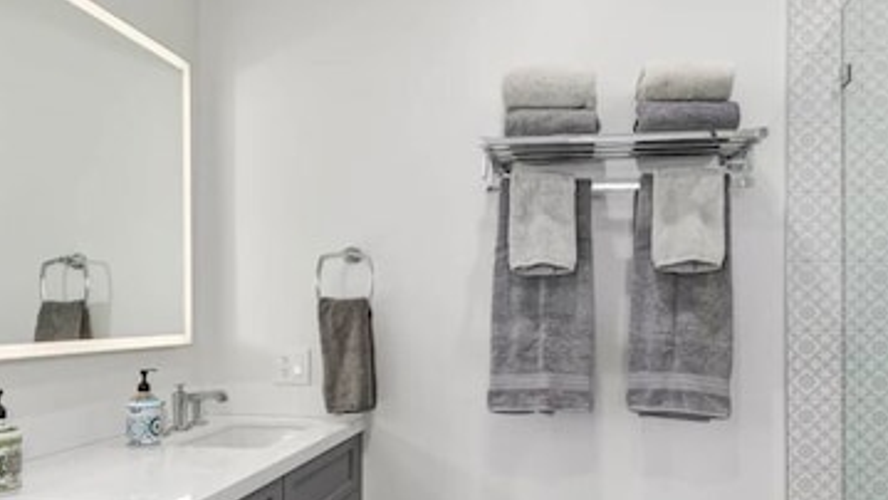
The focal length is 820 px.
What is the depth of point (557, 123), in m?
2.281
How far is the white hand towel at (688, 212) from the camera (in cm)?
221.7
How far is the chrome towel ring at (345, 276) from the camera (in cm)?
259.4
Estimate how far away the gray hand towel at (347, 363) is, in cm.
247.3
